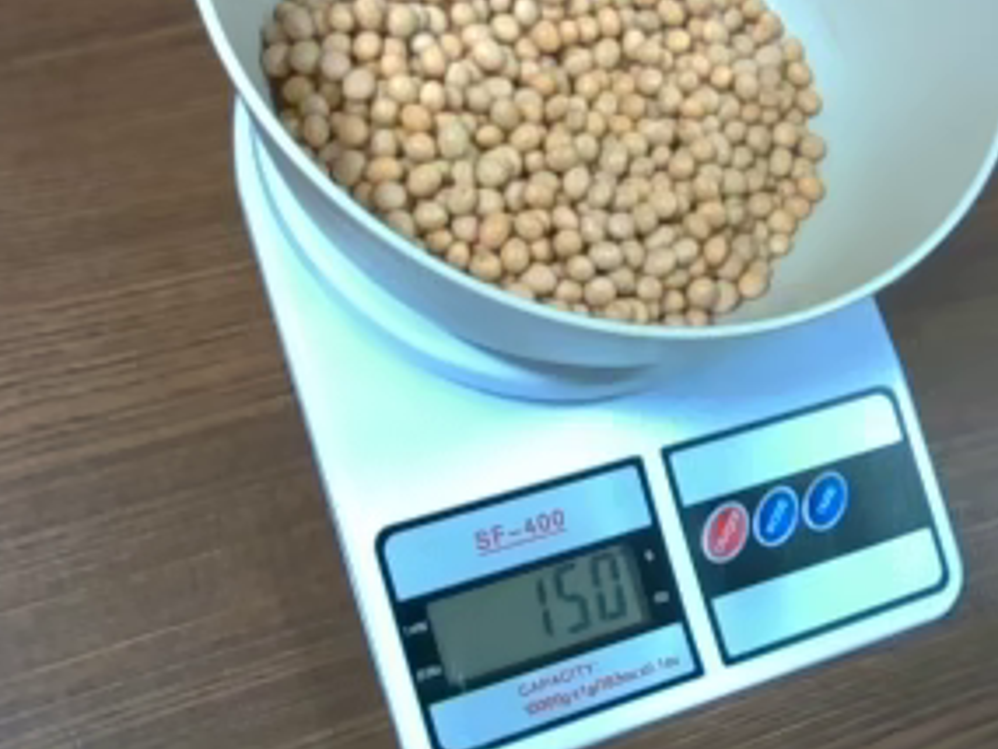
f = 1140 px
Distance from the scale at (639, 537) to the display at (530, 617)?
Roughly 3.3 centimeters in a straight line.
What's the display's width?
Roughly 2.0 centimeters.
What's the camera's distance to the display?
Around 26.6 centimeters.
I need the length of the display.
Somewhere around 5.0 centimeters.
